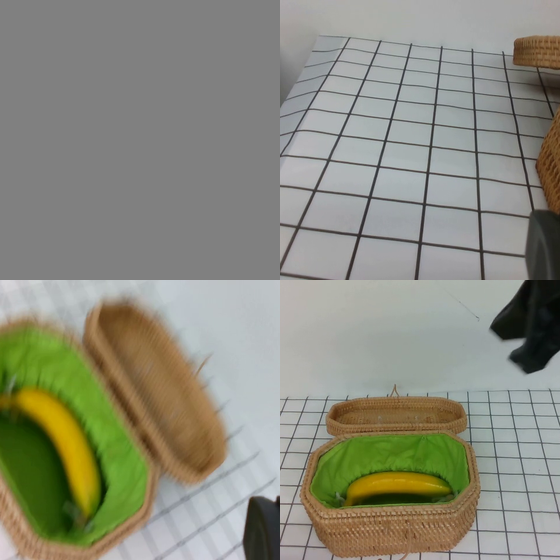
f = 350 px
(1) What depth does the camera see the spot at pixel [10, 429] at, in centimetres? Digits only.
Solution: 46.5
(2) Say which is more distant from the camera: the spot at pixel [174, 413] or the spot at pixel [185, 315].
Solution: spot at pixel [185, 315]
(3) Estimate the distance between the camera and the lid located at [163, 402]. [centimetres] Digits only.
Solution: 55.7
